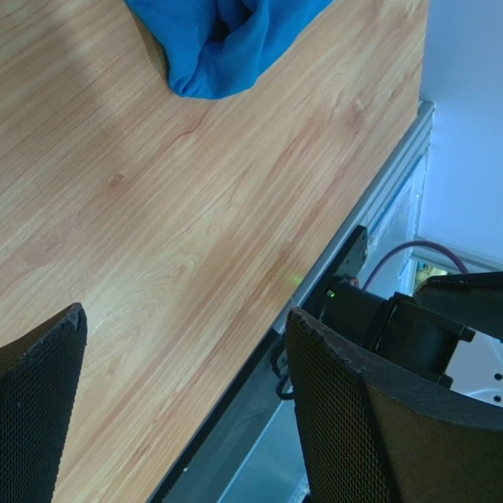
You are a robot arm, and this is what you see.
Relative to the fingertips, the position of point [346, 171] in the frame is higher.
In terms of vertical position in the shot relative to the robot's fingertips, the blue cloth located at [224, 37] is further up.
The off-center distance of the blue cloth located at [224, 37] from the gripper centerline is 2 cm to the right.
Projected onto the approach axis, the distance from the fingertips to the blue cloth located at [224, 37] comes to 14 cm.
